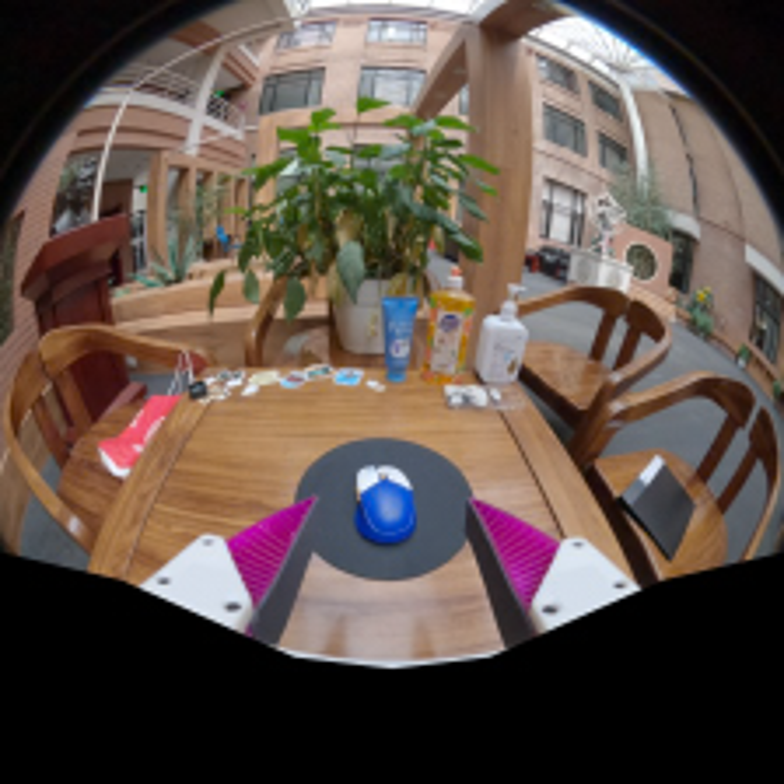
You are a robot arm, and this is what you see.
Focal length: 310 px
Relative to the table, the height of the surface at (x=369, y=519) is 2.9 cm.
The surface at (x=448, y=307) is 14.6 cm above the table.
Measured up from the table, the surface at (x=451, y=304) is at 15.2 cm.
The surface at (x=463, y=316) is 13.3 cm above the table.
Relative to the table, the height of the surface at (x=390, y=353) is 5.1 cm.
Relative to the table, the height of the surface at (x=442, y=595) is 0.0 cm.
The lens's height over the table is 29.7 cm.
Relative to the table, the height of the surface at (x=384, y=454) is 0.0 cm.
